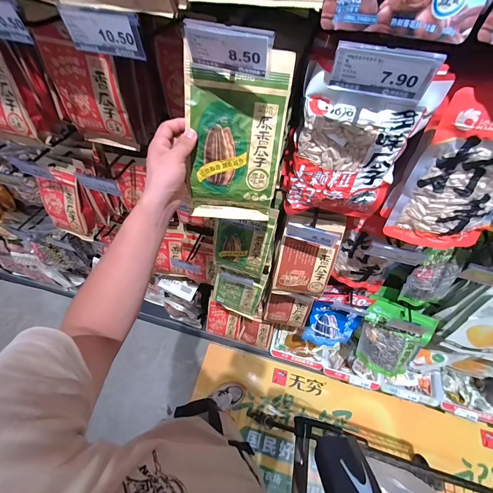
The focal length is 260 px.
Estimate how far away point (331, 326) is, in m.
0.856
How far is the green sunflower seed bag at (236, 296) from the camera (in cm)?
92.7
